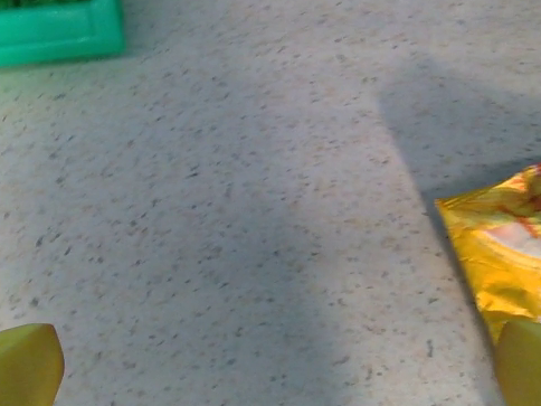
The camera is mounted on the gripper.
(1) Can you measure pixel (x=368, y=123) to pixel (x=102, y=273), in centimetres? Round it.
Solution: Approx. 18 cm
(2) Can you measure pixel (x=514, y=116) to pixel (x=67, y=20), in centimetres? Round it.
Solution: Approx. 28 cm
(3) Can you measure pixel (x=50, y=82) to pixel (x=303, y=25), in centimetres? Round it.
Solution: Approx. 18 cm
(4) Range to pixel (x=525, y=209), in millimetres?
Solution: Approx. 218 mm
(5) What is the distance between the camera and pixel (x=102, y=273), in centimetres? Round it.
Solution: Approx. 22 cm
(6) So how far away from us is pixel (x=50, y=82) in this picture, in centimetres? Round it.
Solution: Approx. 27 cm
